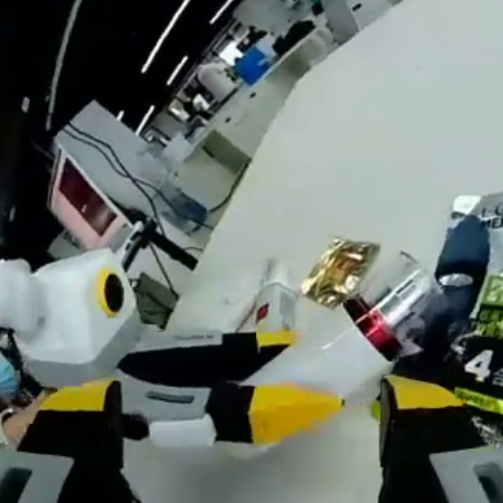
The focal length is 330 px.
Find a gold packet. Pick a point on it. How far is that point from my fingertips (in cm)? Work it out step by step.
Where the fingertips would meet: at (278, 372), depth ≈ 12.8 cm
Gold packet: at (343, 264), depth ≈ 27.3 cm
Ahead = object depth - fingertip depth = 27.3 - 12.8 = 14.5 cm
Right of the fingertips ≈ 6.8 cm
Down from the fingertips ≈ -3.3 cm
Total distance = √(ahead² + right² + down²) = √(14.5² + 6.8² + (-3.3)²) = 16.4 cm
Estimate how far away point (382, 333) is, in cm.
15.6
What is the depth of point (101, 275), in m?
0.168
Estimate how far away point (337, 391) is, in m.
0.159
